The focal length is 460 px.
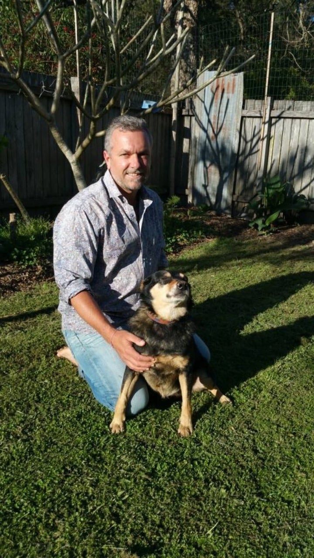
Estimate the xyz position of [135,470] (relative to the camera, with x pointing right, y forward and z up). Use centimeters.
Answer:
(-12, 260, -108)

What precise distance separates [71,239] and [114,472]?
1.40 m

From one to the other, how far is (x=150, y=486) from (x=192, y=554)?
0.48 meters

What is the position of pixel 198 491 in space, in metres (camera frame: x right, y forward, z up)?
(0.22, 2.47, -1.14)

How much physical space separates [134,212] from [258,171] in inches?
242

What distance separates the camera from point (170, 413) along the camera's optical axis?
317 centimetres

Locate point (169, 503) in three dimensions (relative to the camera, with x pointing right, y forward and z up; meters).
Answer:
(0.06, 2.37, -1.16)

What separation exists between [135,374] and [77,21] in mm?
4970

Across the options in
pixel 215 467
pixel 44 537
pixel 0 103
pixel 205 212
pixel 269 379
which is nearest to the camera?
pixel 44 537

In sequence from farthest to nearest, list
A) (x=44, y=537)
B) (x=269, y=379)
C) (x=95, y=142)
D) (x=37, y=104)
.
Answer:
(x=95, y=142), (x=37, y=104), (x=269, y=379), (x=44, y=537)

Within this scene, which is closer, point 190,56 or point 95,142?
point 95,142

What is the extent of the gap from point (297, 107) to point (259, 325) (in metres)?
5.42

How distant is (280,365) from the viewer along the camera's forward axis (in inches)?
151

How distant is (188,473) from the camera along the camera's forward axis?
2598mm

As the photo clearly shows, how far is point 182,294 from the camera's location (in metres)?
2.84

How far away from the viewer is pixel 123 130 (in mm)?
2900

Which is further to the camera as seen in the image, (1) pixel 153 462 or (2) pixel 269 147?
(2) pixel 269 147

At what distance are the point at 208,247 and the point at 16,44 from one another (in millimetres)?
6092

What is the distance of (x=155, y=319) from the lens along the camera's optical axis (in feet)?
9.73

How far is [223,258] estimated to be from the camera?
22.7 ft

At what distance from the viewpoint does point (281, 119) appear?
8.38 metres

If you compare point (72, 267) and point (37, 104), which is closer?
point (72, 267)

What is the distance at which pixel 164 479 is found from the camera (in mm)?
2543
